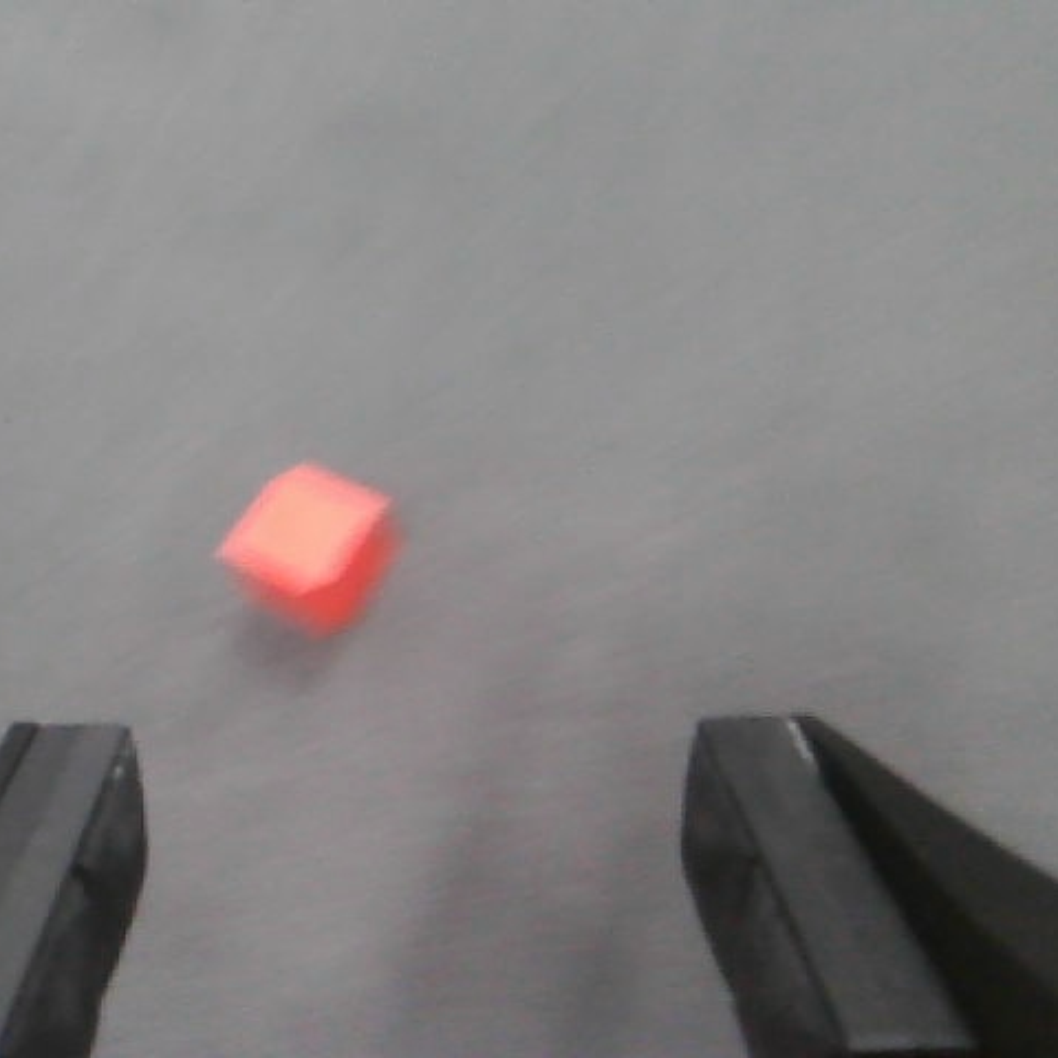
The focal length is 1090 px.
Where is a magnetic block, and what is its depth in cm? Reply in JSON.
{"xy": [309, 549], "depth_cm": 34.2}
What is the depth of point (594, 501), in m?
0.380
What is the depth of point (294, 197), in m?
0.471
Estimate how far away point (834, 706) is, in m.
0.334
